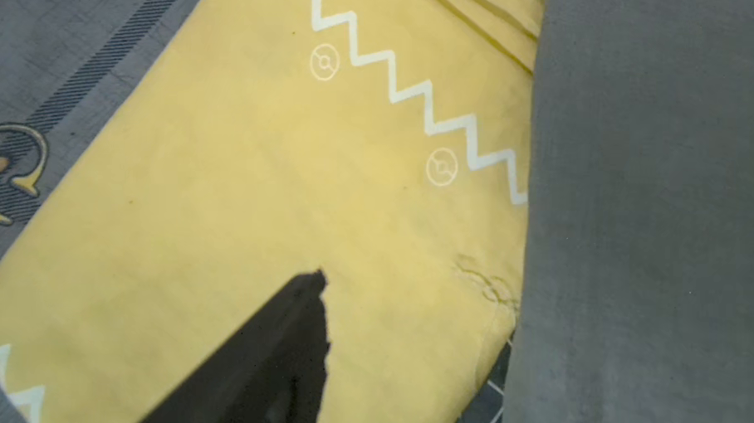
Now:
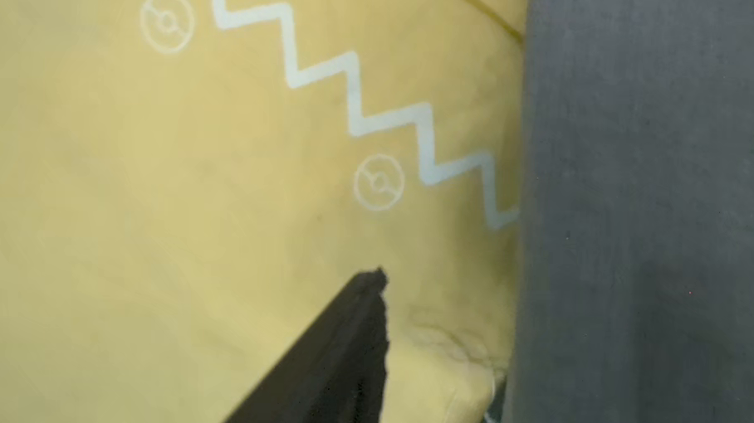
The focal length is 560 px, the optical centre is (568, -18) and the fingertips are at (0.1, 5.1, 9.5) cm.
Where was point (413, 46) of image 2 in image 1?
[465, 78]
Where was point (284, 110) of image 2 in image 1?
[386, 117]
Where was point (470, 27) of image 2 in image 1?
[500, 66]
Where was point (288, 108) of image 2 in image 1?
[389, 116]
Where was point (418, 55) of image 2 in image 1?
[468, 83]
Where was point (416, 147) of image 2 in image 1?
[465, 143]
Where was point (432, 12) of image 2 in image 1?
[477, 57]
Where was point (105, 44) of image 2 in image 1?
[289, 75]
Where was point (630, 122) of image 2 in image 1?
[597, 121]
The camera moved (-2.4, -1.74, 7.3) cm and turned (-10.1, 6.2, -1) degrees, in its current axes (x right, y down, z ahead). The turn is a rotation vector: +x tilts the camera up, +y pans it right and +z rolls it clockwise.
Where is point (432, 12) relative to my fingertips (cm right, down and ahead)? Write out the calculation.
Same point in image 1: (477, 57)
Lens distortion: small, but non-square pixels can throw off triangulation
Estimated depth ≈ 12.0 cm
Right of the camera = (x - centre x) × depth / focal length = (432 - 568) × 12.0 / 560 = -2.9 cm
Down from the camera = (y - centre y) × depth / focal length = (12 - (-18)) × 12.0 / 560 = 0.6 cm
Offset = (right, down, depth) - fingertips = (-2.9, 0.6, 12.0) - (0.1, 5.1, 9.5) = (-3.0, -4.5, 2.5) cm
Between the fingers? no
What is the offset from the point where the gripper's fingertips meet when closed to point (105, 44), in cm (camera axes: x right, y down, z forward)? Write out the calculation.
Same point in image 1: (289, 75)
Lens distortion: small
With the camera's turn undone = (289, 75) rotated by (10.1, -6.2, 1) degrees = (212, -28)
Disparity in x = 212 - 105 = 107 px
Pixels from centre = 212 - 568 = -356 px
Depth = (focal length × move right - pixels from centre × move ahead) / disparity = (560 × (-2.4) - (-356) × 7.3) / 107 = (-1344 - (-2598.8)) / 107 = 1254.8 / 107 = 11.7 cm
Right of the camera = (x - centre x) × depth / focal length = (105 - 568) × 11.7 / 560 = -9.7 cm
Down from the camera = (y - centre y) × depth / focal length = (44 - (-18)) × 11.7 / 560 = 1.3 cm
Offset = (right, down, depth) - fingertips = (-9.7, 1.3, 11.7) - (0.1, 5.1, 9.5) = (-9.8, -3.8, 2.2) cm
Between the fingers? no
